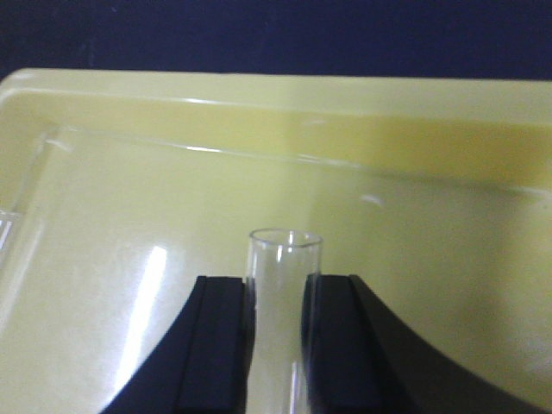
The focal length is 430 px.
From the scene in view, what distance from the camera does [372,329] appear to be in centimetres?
8.5

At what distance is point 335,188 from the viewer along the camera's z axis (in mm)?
164

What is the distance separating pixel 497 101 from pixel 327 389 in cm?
8.9

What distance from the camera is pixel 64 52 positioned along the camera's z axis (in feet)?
0.921

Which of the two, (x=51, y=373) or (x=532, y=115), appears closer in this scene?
(x=532, y=115)

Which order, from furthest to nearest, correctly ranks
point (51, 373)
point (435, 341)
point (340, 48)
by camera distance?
point (51, 373) → point (340, 48) → point (435, 341)

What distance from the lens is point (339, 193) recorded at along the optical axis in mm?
163

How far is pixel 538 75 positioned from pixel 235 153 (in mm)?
118

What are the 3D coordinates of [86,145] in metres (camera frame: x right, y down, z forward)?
(-0.106, -0.027, 0.241)

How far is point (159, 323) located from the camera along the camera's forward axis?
18.7cm

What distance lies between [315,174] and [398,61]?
0.055 meters

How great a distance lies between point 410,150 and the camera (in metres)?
0.140

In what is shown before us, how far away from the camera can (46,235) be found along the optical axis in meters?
0.239

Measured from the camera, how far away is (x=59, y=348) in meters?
0.211

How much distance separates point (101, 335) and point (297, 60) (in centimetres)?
15.6

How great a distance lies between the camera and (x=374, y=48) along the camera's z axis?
0.175m

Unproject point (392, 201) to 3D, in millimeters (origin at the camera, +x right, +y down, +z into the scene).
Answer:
(42, 3, 152)

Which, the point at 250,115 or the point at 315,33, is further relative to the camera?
the point at 315,33

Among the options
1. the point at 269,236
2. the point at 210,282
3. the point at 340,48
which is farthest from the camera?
the point at 340,48

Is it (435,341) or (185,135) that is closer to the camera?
(435,341)

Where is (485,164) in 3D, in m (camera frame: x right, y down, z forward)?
(0.064, -0.009, 0.131)

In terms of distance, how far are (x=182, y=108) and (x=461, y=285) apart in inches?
4.92
